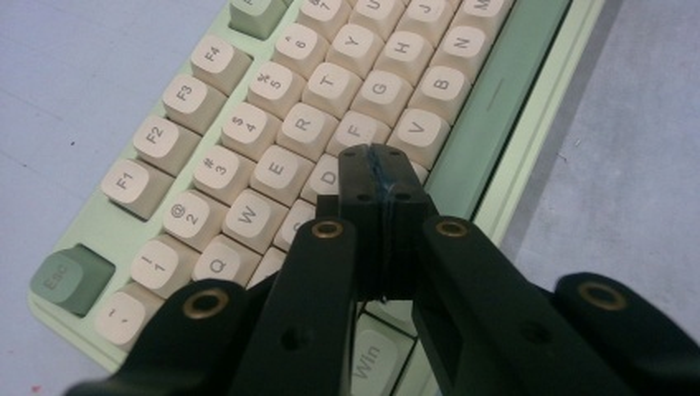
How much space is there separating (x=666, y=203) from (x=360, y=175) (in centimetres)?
11.5

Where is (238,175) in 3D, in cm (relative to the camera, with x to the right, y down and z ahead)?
(-3.9, -0.8, 12.5)

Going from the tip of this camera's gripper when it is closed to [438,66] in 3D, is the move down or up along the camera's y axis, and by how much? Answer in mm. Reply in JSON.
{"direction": "up", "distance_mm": 42}

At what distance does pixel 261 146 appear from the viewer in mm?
129

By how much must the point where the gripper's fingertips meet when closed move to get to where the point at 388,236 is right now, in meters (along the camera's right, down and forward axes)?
(0.004, 0.014, -0.023)

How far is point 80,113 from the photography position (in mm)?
193

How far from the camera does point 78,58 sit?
8.14 inches

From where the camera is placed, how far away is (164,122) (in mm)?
130

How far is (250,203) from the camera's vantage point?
4.78 inches

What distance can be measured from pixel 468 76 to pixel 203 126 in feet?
0.325

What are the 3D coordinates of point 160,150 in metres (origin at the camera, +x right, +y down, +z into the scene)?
(-0.068, -0.017, 0.128)

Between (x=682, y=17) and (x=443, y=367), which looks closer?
(x=443, y=367)

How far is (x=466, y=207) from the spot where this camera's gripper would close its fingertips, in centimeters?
3.3

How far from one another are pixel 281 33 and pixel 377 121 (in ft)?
0.172

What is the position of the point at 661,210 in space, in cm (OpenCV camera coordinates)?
(11.0, 0.4, 12.6)

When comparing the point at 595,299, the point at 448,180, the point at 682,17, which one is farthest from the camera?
the point at 682,17

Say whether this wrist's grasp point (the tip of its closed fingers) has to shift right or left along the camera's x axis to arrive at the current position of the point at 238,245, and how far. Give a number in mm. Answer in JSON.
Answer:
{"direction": "left", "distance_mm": 42}

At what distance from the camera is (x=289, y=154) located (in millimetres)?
125

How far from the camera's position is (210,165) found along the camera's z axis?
0.125m

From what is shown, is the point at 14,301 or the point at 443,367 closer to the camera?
the point at 443,367

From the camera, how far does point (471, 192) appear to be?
0.113m

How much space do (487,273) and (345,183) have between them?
0.041 metres

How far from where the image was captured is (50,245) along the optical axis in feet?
0.556

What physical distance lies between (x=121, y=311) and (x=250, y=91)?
8.6 cm

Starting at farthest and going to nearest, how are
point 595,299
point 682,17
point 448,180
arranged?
point 682,17 > point 448,180 > point 595,299

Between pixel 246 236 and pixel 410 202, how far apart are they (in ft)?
0.200

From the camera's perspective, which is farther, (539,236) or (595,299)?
(539,236)
